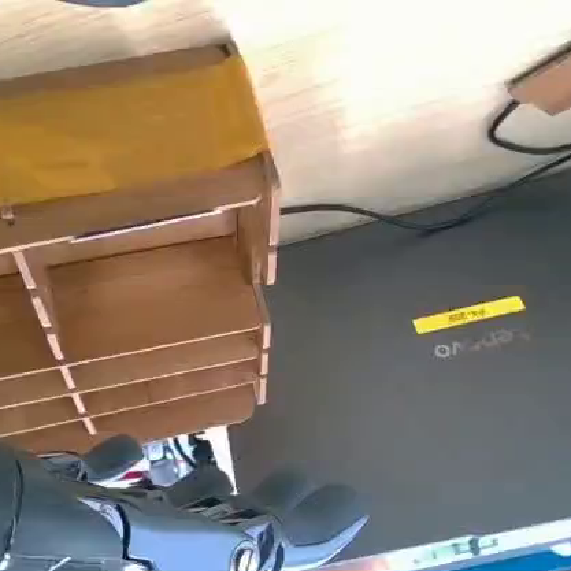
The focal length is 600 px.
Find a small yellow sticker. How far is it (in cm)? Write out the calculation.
Position in the image: (508, 304)
Edges: (415, 327), (522, 302)
Apparent span = √((522 − 415)² + (327 − 302)²) = 110 px
True span ≈ 7.7 cm
Distance from the camera = focal length × true span / apparent span = 600 × 7.7 / 110 = 42.0 cm
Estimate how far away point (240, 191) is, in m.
0.241
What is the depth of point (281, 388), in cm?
42.9
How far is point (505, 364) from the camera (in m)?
0.400
